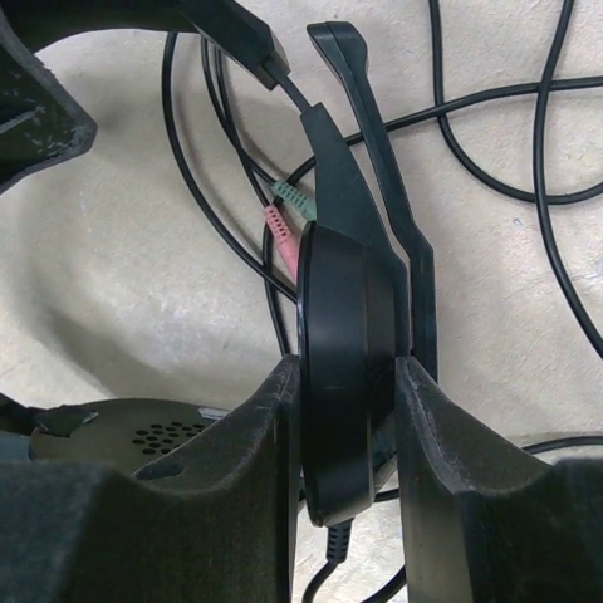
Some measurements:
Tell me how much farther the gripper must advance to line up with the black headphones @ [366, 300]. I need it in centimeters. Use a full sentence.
Looking down the gripper's axis, the fingertips are behind the black headphones @ [366, 300] by 0.7 centimeters.

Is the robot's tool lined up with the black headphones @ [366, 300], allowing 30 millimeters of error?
yes

